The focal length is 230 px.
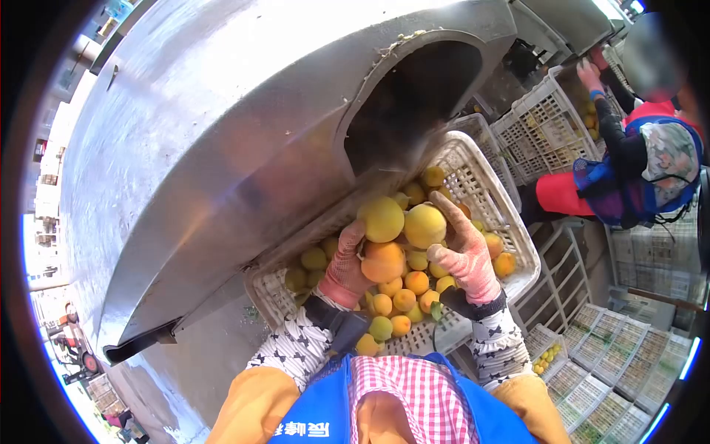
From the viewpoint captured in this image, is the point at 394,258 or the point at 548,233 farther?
the point at 548,233

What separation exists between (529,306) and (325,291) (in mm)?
1743

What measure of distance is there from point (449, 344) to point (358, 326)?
22.0 cm

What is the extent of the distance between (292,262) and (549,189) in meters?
0.899

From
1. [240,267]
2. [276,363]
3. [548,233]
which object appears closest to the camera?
[276,363]

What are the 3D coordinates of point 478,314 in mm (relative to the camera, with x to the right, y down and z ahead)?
(162, 132, 295)

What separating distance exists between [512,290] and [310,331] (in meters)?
0.403

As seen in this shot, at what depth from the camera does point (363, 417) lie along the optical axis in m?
0.156

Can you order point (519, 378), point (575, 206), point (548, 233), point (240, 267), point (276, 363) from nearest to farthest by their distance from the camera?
1. point (519, 378)
2. point (276, 363)
3. point (240, 267)
4. point (575, 206)
5. point (548, 233)

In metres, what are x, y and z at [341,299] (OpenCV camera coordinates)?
(-0.043, 0.107, 0.316)

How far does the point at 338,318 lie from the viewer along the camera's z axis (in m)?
0.307

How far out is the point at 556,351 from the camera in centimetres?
102.5

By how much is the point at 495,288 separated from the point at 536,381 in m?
0.159

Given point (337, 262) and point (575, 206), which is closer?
point (337, 262)

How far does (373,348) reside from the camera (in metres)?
0.469

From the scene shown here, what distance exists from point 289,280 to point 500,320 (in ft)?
1.488

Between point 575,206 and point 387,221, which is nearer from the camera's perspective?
point 387,221

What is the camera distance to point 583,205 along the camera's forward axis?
509 mm

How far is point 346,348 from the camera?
0.294 meters

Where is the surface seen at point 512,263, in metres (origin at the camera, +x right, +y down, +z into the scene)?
(0.328, 0.088, 0.450)

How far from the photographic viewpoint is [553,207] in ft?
2.085

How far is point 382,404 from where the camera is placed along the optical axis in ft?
0.603

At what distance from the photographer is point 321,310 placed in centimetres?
30.4
